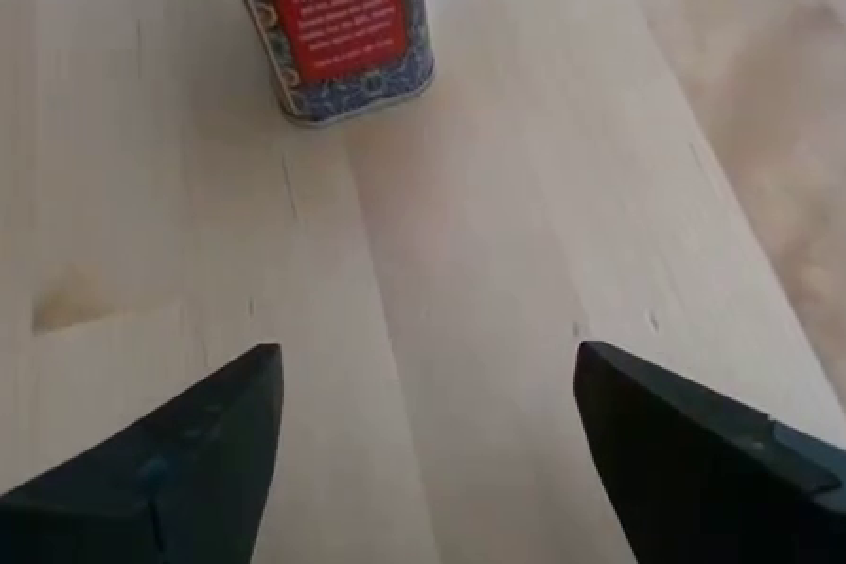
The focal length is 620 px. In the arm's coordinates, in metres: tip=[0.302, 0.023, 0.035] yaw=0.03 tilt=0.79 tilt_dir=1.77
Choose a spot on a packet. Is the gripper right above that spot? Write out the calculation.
Packet: pixel (328, 14)
Spot straight below the gripper: (447, 418)
Gap right in the image: about -0.022 m
Gap up in the image: about 0.087 m
Image right, in the arm's axes = (cos(yaw), sin(yaw)) = (cos(0.03), sin(0.03)) = (1.000, 0.030)
Image up, in the arm's axes = (-sin(yaw), cos(yaw)) = (-0.030, 1.000)
Move = gap right * image right + gap up * image up = -0.022 * (1.000, 0.030) + 0.087 * (-0.030, 1.000) = (-0.025, 0.086) m
New position = tip + move = (0.302, 0.023) + (-0.025, 0.086) = (0.277, 0.109) m
Distance to move = sqrt((-0.025)^2 + 0.086^2) = 0.090 m
Lined up (within 0.02 m)? 0.090 >= 0.02, so no
